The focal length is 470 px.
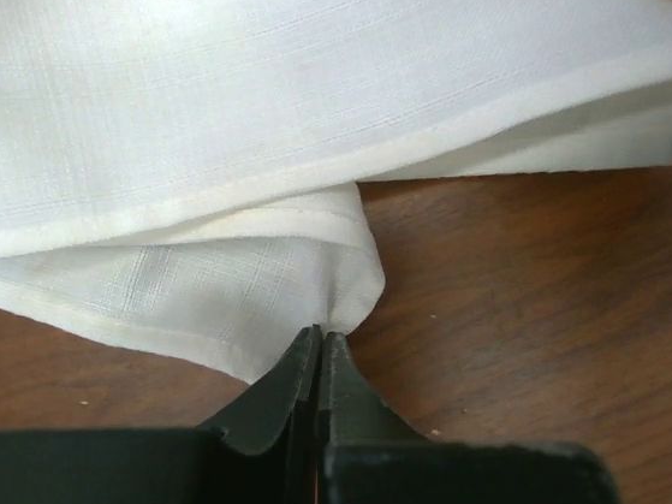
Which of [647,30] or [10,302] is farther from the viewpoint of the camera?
[10,302]

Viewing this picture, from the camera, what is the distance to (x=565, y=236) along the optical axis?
0.14 m

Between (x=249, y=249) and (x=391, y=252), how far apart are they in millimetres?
45

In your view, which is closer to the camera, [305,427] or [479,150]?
[305,427]

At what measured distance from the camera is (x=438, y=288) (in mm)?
149

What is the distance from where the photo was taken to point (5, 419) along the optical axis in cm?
16.2

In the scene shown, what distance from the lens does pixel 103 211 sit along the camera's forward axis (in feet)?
0.47

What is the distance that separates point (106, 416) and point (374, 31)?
15.1cm

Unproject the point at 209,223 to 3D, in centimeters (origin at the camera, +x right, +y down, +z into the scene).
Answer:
(-3.8, -0.9, 14.1)

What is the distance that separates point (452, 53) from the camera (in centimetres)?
12.9

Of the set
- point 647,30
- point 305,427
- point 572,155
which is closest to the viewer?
point 305,427

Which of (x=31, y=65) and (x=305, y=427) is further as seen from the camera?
(x=31, y=65)

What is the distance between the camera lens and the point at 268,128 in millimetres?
139

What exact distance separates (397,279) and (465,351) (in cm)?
3.2

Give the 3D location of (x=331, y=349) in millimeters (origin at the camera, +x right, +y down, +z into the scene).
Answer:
(-1, 26, 125)

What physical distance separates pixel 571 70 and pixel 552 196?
0.04m

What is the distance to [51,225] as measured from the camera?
143mm

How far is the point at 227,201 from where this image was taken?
13.7 cm

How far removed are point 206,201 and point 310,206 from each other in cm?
3.1

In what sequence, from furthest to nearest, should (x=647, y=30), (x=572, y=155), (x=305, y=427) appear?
(x=572, y=155), (x=647, y=30), (x=305, y=427)

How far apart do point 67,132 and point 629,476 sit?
0.21 metres

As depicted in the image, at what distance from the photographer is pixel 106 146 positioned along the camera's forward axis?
146 mm

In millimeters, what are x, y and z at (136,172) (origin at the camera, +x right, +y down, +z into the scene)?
(-60, -24, 143)
